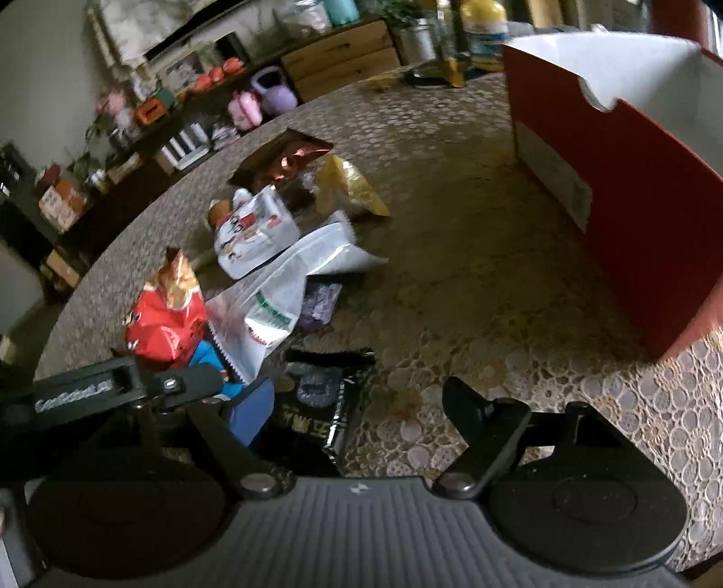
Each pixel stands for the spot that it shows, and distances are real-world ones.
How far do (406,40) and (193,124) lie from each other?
1.167 meters

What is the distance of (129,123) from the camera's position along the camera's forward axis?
140.9cm

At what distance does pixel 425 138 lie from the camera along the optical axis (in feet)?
1.036

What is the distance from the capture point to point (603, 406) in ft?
0.426

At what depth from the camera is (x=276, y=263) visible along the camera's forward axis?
0.204 metres

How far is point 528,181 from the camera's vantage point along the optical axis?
0.233 m

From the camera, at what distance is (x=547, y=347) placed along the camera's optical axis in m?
0.160

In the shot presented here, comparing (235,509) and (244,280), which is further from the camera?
(244,280)

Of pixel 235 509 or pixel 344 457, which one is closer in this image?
pixel 235 509

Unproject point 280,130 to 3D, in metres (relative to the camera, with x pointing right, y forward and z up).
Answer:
(-0.121, 0.468, 0.265)

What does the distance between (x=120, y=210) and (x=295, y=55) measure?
1.379m

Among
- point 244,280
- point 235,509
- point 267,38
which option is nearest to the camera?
point 235,509

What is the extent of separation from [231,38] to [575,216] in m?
1.835

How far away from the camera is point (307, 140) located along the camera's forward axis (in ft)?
1.093

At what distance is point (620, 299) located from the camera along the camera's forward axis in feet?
0.505

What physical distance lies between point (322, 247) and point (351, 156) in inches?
7.37

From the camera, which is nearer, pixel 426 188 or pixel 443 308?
pixel 443 308

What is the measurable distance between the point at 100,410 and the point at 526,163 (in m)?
0.310

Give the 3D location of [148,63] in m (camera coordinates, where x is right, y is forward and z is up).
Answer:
(-1.139, 1.223, 1.294)

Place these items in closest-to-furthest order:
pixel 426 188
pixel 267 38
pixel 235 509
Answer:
pixel 235 509, pixel 426 188, pixel 267 38

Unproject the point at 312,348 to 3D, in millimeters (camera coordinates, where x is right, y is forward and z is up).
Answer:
(-30, 216, -30)

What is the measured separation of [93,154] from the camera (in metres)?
1.572

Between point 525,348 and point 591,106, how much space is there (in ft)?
0.438
